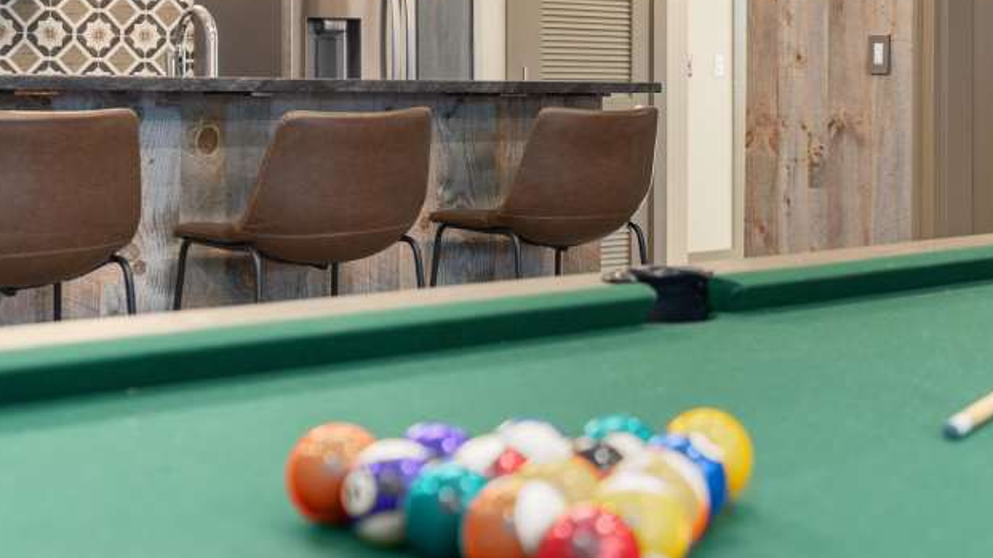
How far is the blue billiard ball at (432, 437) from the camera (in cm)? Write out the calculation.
Edges: (412, 424), (455, 452)
True size: about 3.3 cm
Size in pixels = sqrt((455 - 412)^2 + (452 - 424)^2) = 51 px
Focal length: about 1450 px
Depth = focal length * true size / size in pixels = 1450 * 3.3 / 51 = 93.8 cm
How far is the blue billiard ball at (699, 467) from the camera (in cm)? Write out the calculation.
Edges: (655, 435), (721, 510)
True size: about 6.1 cm
Size in pixels = sqrt((721 - 655)^2 + (510 - 435)^2) = 100 px
Depth = focal length * true size / size in pixels = 1450 * 6.1 / 100 = 88.5 cm
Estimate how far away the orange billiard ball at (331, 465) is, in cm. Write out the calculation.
Edges: (347, 422), (311, 522)
True size: about 6.4 cm
Size in pixels = sqrt((347 - 311)^2 + (522 - 422)^2) = 106 px
Depth = focal length * true size / size in pixels = 1450 * 6.4 / 106 = 87.5 cm
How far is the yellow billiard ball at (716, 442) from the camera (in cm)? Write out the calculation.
Edges: (678, 414), (746, 487)
True size: about 6.5 cm
Size in pixels = sqrt((746 - 678)^2 + (487 - 414)^2) = 100 px
Depth = focal length * true size / size in pixels = 1450 * 6.5 / 100 = 94.2 cm
